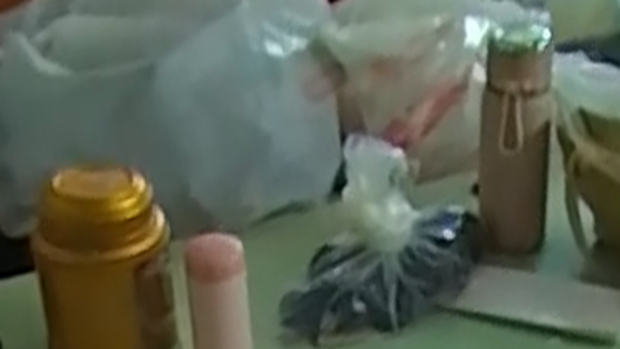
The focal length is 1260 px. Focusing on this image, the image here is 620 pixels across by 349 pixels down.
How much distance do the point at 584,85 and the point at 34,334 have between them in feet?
2.341

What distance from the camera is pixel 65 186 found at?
1108 millimetres

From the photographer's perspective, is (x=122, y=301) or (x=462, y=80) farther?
(x=462, y=80)

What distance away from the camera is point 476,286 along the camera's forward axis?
1.173 meters

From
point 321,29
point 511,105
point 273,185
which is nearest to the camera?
point 511,105

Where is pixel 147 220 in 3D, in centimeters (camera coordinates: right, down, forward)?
(-14.3, 4.0, 112.1)

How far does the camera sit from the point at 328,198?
1.386 metres

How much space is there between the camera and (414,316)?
45.34 inches

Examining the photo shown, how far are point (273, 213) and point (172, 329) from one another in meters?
0.233

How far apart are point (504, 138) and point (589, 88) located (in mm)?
338

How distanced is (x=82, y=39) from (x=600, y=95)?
2.149ft

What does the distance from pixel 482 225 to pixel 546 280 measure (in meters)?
0.118

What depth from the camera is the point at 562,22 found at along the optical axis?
164.9 cm

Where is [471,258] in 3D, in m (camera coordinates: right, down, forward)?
(0.154, 0.080, 1.201)

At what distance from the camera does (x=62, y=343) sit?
1.187 metres

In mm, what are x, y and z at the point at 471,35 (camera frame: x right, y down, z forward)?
(188, -161, 1466)

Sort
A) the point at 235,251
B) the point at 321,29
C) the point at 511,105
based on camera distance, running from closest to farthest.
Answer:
the point at 235,251 < the point at 511,105 < the point at 321,29

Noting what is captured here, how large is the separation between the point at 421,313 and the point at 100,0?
71.4 cm

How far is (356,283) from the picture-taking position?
114.9 centimetres

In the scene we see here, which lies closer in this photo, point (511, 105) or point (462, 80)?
point (511, 105)

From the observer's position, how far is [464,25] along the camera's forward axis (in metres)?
1.468

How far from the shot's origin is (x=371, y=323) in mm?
1140

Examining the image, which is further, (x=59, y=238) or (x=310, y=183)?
(x=310, y=183)
